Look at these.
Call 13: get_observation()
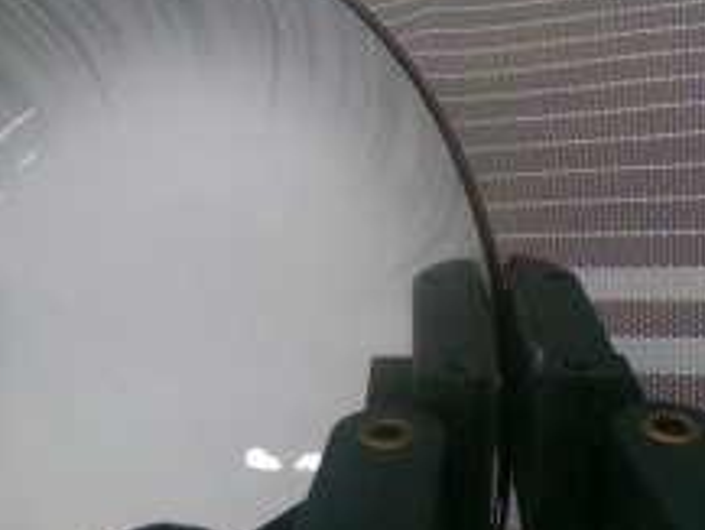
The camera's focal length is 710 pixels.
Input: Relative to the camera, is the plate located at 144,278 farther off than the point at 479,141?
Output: Nope
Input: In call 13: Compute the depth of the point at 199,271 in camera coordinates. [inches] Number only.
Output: 6.9
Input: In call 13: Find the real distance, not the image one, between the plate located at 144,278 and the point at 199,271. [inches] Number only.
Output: 0.6
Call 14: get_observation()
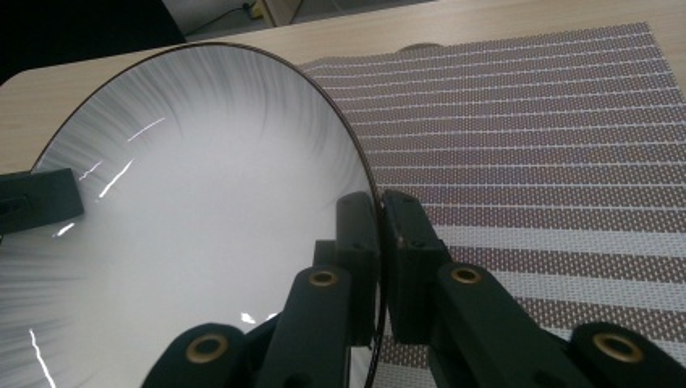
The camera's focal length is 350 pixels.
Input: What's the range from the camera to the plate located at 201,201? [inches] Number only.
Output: 6.8
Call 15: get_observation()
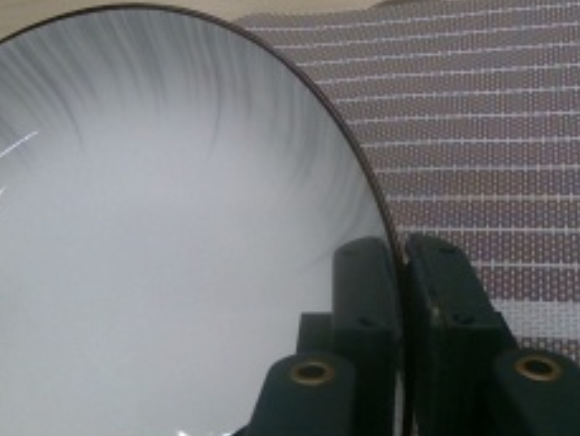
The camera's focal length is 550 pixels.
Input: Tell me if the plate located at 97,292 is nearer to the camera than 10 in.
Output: Yep
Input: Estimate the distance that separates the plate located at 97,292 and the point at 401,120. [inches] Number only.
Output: 5.0
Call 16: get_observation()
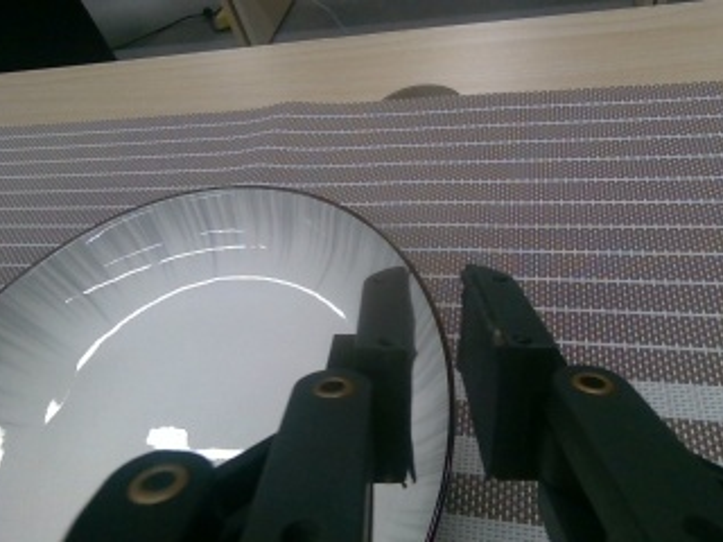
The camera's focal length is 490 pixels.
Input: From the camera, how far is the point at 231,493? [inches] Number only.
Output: 2.3
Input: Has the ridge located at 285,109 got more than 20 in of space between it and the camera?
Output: Nope
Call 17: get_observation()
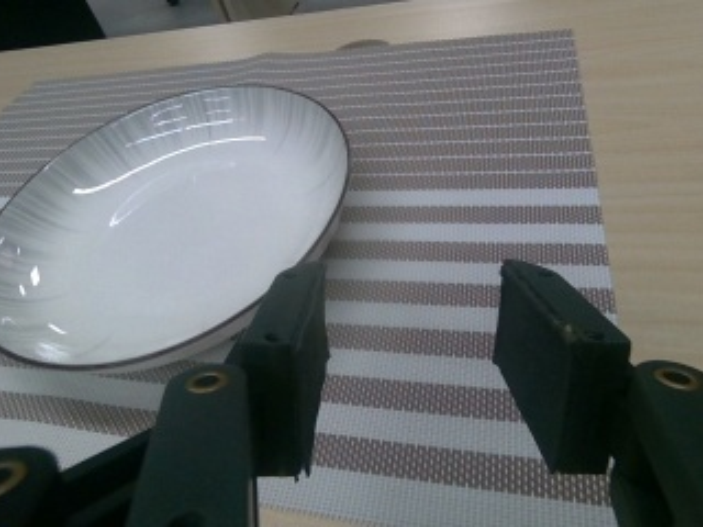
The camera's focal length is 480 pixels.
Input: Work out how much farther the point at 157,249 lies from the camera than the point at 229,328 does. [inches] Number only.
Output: 3.1
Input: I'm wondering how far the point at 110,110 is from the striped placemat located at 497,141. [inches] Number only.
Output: 11.4
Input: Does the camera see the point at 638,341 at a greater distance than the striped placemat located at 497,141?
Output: Nope
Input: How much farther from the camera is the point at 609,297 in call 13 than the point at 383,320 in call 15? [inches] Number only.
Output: 5.2
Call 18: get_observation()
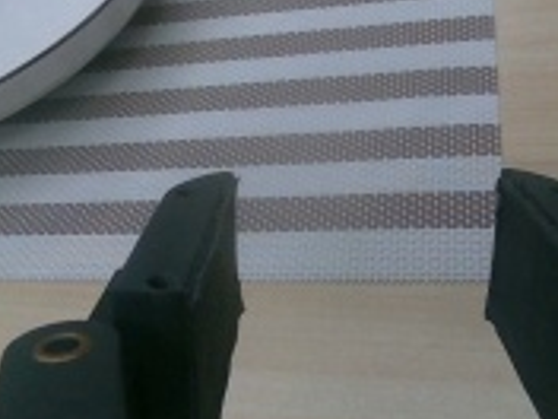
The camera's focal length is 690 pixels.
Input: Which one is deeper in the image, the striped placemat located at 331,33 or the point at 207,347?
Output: striped placemat located at 331,33
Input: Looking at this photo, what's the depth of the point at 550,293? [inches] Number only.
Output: 3.2
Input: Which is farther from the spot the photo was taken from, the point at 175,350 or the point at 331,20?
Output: point at 331,20
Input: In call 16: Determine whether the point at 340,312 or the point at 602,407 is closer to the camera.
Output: point at 602,407
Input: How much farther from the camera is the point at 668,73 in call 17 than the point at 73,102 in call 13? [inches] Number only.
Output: 3.2
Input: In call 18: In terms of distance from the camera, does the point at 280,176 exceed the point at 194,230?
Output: Yep
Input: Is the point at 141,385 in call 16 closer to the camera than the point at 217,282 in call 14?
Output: Nope
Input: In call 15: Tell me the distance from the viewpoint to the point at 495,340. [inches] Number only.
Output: 2.8
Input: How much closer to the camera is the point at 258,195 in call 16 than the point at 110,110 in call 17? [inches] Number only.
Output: 6.6
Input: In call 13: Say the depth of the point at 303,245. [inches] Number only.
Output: 6.5
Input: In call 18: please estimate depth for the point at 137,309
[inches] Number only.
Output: 2.9
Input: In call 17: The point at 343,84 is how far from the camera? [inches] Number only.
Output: 12.7
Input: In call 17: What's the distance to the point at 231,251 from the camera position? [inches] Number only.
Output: 9.5
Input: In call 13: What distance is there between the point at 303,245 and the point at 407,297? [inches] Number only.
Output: 1.2
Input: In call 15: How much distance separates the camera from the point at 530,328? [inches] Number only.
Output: 5.9
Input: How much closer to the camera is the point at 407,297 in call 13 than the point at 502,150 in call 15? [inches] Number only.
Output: 1.7
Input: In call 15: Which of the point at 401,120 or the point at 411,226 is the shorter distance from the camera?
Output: point at 411,226
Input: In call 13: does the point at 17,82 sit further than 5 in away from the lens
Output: Yep
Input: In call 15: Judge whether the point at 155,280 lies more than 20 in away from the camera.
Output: Nope
